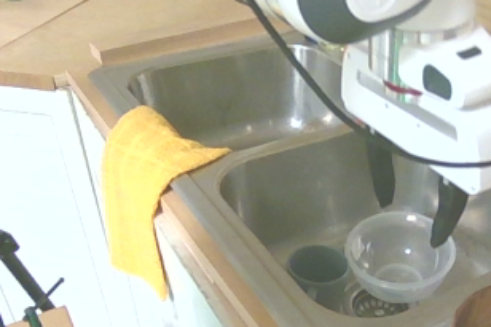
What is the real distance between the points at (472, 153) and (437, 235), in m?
0.126
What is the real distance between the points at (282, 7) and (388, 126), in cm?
19.0
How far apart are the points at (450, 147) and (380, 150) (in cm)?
12.0
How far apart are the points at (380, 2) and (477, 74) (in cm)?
9.9
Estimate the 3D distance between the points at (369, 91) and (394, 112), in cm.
3.9
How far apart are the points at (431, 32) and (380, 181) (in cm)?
20.1
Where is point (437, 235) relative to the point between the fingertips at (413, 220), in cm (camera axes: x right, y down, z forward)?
1.6, 1.4, -4.8
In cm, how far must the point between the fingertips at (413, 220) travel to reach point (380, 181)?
5.4
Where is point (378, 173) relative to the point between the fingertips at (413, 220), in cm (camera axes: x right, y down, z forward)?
-3.6, -4.9, 0.1
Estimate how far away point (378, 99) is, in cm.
57.3
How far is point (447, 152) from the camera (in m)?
0.516
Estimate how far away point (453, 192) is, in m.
0.549
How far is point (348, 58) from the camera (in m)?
0.590
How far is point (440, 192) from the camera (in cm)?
55.8
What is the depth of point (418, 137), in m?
0.543
